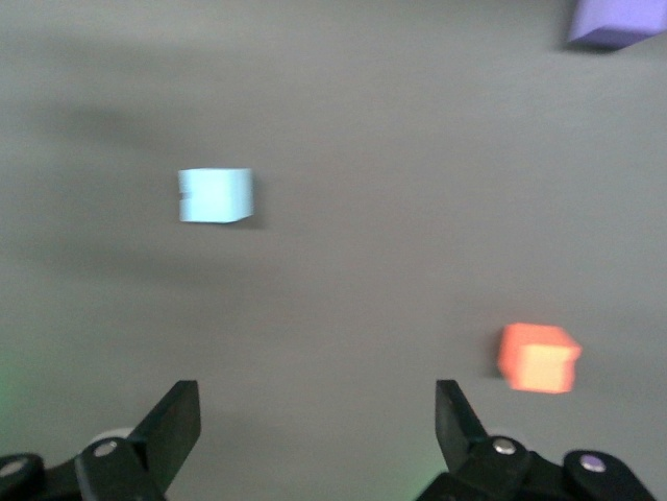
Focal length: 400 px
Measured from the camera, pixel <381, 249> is twenty-one inches away.
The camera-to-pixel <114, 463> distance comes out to four inches.
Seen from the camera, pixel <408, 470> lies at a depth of twenty-four inches.
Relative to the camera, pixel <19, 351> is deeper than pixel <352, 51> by six inches.
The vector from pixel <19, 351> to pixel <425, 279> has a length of twenty-five inches.
